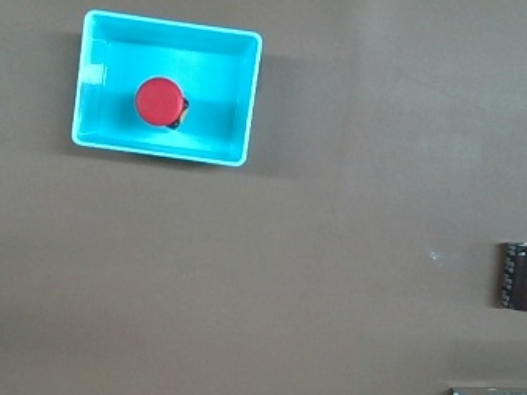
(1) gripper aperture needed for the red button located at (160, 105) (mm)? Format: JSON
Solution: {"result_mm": 40}
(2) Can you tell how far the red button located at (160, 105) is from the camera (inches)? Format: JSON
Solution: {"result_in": 19.1}
